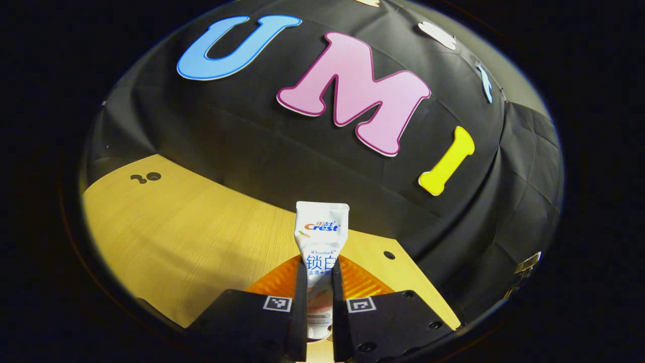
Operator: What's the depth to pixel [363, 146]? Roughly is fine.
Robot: Around 16 inches.
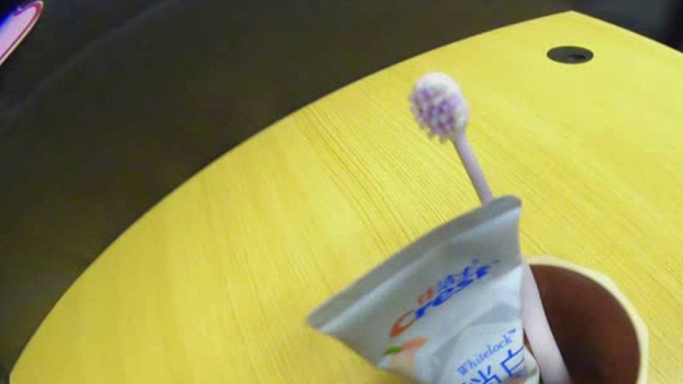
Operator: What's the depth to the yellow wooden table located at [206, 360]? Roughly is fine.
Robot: Around 11 inches.
